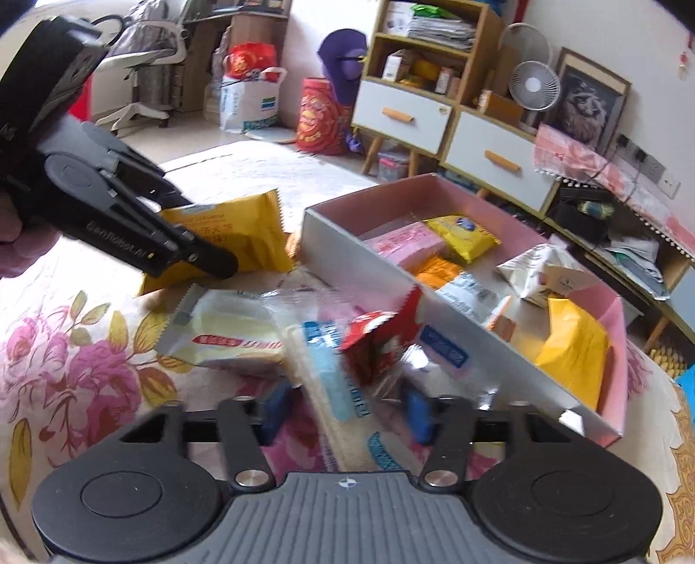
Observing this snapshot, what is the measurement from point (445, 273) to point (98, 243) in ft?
0.69

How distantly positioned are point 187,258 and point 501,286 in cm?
25.8

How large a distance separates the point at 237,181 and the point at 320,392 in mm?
294

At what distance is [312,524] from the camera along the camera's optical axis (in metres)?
0.04

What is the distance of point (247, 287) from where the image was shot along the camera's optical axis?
21.2 centimetres

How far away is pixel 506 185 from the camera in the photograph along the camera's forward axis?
2.944 ft

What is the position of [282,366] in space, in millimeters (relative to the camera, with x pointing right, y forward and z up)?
(-34, 161, -30)

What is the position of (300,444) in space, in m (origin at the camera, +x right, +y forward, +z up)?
(-0.023, 0.144, -0.066)

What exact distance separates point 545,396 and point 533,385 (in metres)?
0.01

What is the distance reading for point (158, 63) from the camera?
118.9 centimetres

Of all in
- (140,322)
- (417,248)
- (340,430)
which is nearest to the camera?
(340,430)

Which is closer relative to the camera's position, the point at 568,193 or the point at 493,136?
the point at 568,193

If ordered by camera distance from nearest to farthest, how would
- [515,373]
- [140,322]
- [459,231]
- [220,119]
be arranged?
[515,373] < [140,322] < [459,231] < [220,119]

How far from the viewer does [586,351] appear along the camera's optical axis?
174mm

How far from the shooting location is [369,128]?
107.5 centimetres

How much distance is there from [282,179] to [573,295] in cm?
35.2

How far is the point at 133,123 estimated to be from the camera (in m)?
1.46

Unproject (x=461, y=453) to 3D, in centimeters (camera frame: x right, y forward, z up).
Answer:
(2.6, 6.5, -3.3)

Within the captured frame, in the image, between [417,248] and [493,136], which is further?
[493,136]

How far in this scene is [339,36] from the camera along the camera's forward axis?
0.95 meters

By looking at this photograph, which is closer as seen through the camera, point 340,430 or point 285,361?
point 340,430

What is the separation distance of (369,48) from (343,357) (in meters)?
1.24

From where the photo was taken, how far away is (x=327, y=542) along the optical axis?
40mm
